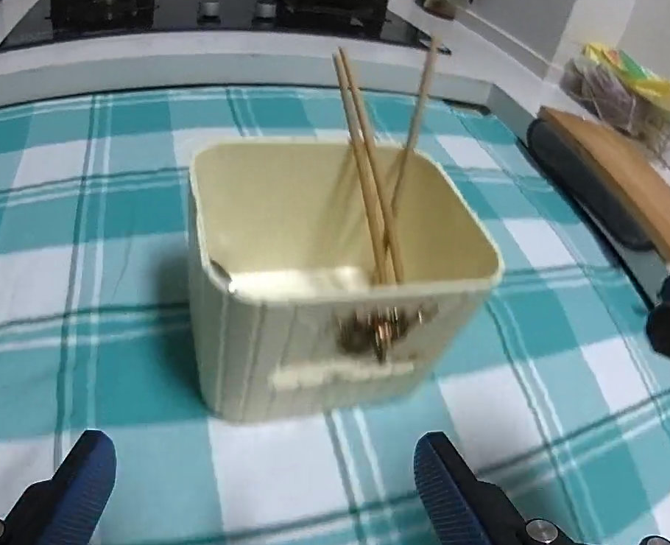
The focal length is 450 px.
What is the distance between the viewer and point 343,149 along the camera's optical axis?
11.53 inches

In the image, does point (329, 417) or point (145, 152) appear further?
point (145, 152)

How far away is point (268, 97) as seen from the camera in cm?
56.8

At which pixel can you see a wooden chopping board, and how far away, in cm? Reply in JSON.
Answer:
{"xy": [627, 184], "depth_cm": 52.0}

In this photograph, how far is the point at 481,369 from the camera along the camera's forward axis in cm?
35.1

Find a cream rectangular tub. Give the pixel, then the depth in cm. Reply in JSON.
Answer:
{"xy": [340, 339], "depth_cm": 22.1}

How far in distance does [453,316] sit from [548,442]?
17.2 cm

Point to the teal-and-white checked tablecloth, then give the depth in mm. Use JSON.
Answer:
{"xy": [31, 287], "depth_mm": 297}

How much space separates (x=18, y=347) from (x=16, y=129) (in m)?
0.327

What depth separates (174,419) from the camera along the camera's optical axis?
0.261 meters

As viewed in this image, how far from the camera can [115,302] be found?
1.013ft

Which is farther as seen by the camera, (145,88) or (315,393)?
(145,88)

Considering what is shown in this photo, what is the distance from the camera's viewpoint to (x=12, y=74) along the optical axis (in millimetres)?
431

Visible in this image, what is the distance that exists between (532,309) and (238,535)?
0.333 metres

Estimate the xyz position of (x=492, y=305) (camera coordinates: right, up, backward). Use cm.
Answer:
(14.6, -2.7, -40.3)

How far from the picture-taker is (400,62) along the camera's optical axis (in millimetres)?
644

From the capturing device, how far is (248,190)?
29.1cm

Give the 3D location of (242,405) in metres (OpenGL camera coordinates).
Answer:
(-0.053, -0.077, -0.252)

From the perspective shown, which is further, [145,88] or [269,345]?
[145,88]

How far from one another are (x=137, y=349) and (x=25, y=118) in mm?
379
